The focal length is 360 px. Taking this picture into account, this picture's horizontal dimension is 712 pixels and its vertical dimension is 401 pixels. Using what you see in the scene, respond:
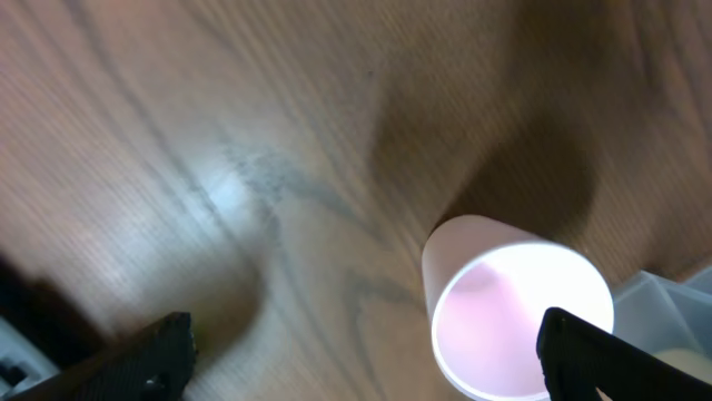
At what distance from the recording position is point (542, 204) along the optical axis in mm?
226

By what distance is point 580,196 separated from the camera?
22.6 cm

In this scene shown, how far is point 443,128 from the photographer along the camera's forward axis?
0.706ft

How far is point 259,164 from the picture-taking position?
21.8 centimetres

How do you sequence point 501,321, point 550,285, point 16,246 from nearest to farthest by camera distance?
1. point 550,285
2. point 501,321
3. point 16,246

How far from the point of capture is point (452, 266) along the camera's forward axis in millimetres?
156

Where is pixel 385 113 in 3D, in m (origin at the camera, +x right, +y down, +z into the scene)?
(0.016, -0.052, 0.213)

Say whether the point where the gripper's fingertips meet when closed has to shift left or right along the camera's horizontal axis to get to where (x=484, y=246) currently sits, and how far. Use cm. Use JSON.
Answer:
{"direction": "right", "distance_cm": 5.4}

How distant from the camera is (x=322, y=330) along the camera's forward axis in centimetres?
24.3

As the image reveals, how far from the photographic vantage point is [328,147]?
21.6 centimetres

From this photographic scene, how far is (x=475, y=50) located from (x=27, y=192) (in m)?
0.28

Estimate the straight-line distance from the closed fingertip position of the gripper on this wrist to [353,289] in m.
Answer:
0.14

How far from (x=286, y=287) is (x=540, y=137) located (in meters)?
0.18

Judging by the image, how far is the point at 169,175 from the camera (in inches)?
8.59

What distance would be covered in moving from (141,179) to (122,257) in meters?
0.05

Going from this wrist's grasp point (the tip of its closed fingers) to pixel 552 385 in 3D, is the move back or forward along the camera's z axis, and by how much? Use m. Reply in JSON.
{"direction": "back", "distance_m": 0.021}

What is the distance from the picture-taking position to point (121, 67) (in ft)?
0.67

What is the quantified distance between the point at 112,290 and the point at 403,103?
0.22 metres

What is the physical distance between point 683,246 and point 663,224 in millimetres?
22

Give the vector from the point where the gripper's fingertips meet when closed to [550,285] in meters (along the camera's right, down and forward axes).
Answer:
(0.098, 0.009, 0.087)

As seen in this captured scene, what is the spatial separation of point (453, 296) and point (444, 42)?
0.15m

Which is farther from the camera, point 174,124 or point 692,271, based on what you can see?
point 692,271

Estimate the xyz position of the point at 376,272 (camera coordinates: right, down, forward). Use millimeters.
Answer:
(12, 46, 234)

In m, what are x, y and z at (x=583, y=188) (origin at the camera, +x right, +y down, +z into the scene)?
(0.141, -0.008, 0.225)

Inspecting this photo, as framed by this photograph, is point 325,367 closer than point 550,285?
No

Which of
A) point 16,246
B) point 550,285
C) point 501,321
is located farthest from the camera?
point 16,246
